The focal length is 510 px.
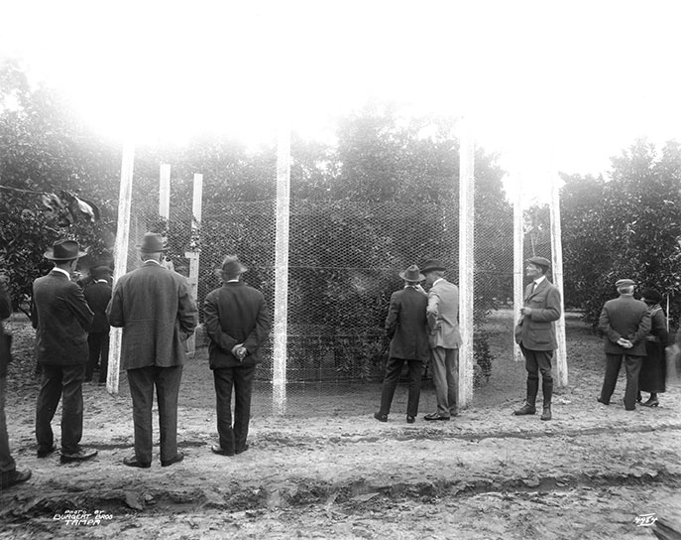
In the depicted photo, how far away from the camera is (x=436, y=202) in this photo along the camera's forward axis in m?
7.54

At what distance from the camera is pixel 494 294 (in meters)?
8.11

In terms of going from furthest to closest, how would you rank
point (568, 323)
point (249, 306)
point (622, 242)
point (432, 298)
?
1. point (568, 323)
2. point (622, 242)
3. point (432, 298)
4. point (249, 306)

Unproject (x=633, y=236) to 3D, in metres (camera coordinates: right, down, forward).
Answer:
(5.91, -0.67, 10.38)

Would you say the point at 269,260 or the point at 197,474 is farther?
the point at 269,260

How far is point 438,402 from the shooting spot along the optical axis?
241 inches

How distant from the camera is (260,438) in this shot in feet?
17.1

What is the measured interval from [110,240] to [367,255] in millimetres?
4392

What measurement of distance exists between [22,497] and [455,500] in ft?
10.1

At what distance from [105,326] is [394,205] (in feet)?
15.2

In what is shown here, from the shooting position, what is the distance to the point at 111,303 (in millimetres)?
4504

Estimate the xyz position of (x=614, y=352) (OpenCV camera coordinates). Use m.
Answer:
(3.71, 1.12, 6.98)

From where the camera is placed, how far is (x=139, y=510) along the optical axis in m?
3.48

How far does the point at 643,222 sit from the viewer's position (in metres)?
10.2

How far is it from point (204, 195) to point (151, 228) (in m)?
2.24

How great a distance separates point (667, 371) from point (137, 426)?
7.30 meters

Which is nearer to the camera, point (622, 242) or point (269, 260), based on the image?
point (269, 260)

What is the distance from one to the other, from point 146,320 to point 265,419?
2188 mm

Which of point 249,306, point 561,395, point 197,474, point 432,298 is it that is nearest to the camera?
point 197,474

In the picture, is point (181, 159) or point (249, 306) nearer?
point (249, 306)

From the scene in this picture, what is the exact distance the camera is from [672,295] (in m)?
9.96

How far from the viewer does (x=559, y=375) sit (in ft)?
26.9

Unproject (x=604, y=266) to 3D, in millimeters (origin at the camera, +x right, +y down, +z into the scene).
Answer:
(6476, -85, 12641)
